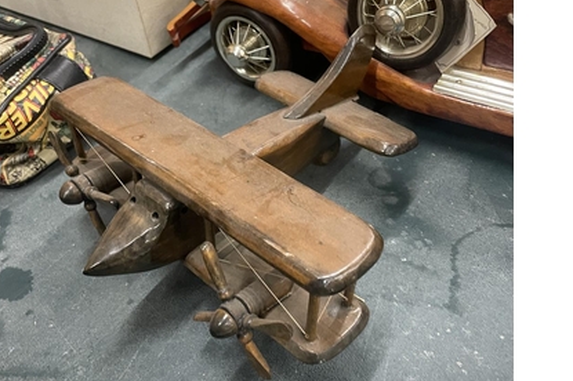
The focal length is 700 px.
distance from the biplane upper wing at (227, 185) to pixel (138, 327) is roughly 0.259 metres
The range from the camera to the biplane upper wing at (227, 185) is 0.651 metres.
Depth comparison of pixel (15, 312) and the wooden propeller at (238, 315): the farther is pixel (15, 312).
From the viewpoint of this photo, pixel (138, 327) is 0.820 metres away.
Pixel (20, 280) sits 0.888 metres from the camera.
